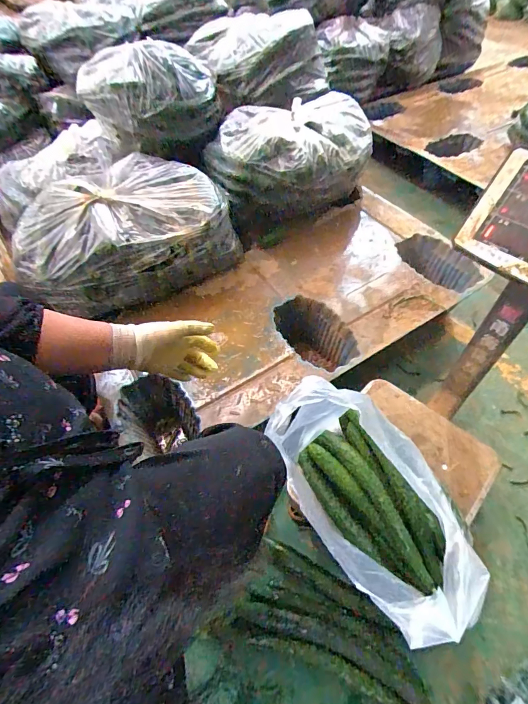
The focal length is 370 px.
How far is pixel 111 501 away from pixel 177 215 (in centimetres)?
67.2

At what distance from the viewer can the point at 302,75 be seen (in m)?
1.107

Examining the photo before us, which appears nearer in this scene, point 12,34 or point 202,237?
point 202,237

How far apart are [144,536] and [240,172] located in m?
0.889

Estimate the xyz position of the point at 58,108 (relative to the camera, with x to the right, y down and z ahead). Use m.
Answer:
(-0.710, -0.841, 1.291)

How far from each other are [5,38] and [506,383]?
6.226 feet

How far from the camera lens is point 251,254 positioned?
1091 mm

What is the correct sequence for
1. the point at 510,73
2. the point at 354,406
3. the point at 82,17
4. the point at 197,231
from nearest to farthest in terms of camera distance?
the point at 354,406 → the point at 197,231 → the point at 82,17 → the point at 510,73

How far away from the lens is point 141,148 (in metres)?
1.026

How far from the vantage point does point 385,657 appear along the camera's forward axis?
620 mm

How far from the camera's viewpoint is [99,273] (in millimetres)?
877

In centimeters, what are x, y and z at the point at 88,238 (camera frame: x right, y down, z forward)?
(-39.5, -25.6, 84.3)

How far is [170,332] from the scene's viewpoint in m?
0.542

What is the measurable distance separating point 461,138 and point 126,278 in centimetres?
135.8

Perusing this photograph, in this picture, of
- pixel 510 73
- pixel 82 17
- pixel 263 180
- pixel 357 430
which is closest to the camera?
pixel 357 430

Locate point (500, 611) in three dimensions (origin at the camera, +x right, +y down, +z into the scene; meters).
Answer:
(0.422, 0.463, 0.666)

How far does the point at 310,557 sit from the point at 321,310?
558 millimetres

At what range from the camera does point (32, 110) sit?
1301 mm

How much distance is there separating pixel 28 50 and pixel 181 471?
1582 millimetres

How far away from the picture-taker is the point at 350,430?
2.358ft

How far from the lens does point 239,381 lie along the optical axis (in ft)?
2.764

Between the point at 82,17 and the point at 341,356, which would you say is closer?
the point at 341,356

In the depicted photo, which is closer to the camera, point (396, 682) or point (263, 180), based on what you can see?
point (396, 682)
